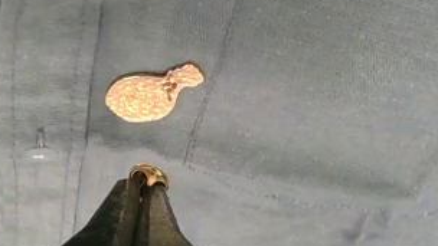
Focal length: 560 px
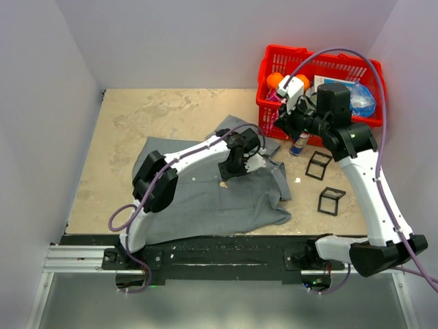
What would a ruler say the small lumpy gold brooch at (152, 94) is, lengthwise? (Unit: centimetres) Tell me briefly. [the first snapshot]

Probably 3 centimetres.

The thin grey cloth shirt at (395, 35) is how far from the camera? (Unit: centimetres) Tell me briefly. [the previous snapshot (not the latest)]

Looks like 16 centimetres.

